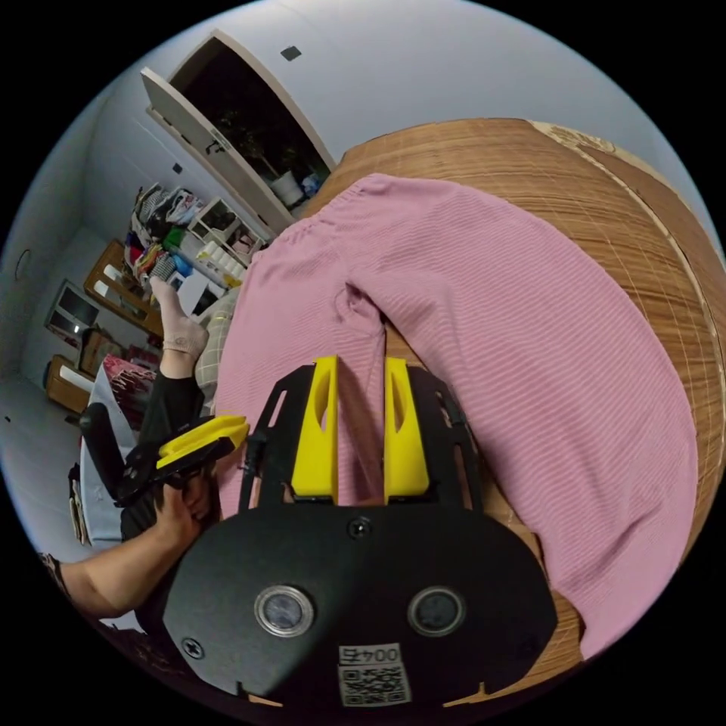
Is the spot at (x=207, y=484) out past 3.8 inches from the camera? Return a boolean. true
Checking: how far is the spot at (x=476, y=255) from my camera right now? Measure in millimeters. Depth: 198 millimeters.
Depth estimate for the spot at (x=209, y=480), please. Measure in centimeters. Its depth is about 23.8 centimeters.
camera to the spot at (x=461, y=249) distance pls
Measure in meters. Looks like 0.209 meters.
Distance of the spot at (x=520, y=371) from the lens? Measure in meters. Close to 0.143 meters.
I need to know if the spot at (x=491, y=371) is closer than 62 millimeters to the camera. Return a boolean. false
